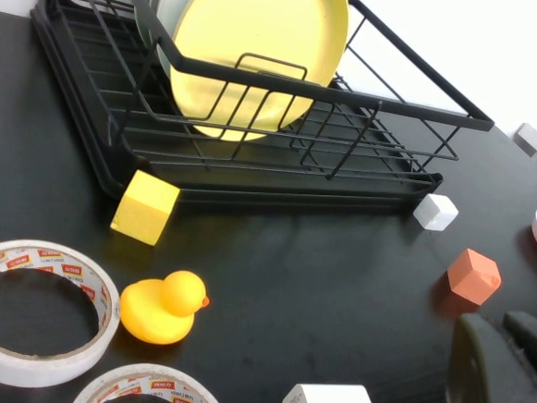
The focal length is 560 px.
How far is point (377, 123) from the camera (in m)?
0.810
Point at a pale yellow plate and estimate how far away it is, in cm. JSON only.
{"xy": [289, 23], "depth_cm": 53.8}
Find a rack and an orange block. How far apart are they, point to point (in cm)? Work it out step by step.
Rack: at (92, 44), depth ≈ 56.8 cm
Orange block: at (474, 277), depth ≈ 57.1 cm
Gap across the image ≈ 45.3 cm
Depth gap = 57.1 − 56.8 = 0.3 cm
Distance = √(gap across the image² + depth gap²) = √(45.3² + 0.3²) = 45.3 cm
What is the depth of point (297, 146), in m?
0.623
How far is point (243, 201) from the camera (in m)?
0.517
